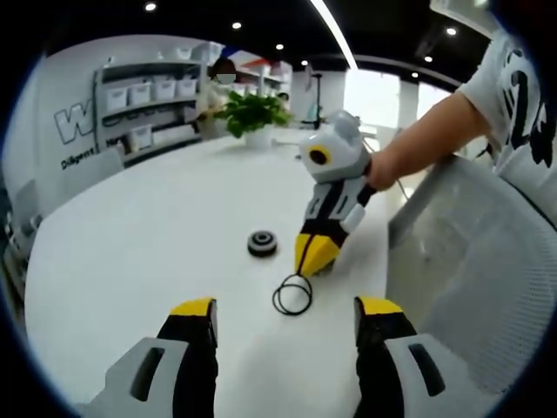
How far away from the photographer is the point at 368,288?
205mm

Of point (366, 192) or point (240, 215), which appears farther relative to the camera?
point (240, 215)

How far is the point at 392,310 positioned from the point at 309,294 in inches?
5.04

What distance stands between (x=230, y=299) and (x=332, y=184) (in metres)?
0.19

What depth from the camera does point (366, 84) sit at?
11.924 feet

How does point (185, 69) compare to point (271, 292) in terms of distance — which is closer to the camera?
point (271, 292)

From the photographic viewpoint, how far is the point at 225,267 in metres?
0.23

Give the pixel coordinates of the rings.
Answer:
[291, 295]

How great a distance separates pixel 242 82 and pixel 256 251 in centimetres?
364.4

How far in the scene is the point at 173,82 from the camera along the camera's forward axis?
1507 millimetres

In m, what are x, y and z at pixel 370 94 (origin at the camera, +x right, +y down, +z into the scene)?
(2.258, -3.126, 3.706)

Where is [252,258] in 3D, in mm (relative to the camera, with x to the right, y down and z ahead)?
(-43, 61, 252)

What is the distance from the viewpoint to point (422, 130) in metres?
0.21

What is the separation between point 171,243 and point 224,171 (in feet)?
1.17

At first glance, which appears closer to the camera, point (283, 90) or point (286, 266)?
point (286, 266)

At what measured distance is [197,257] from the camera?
9.67 inches

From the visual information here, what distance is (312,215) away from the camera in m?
0.23

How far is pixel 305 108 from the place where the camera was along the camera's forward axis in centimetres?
417.9
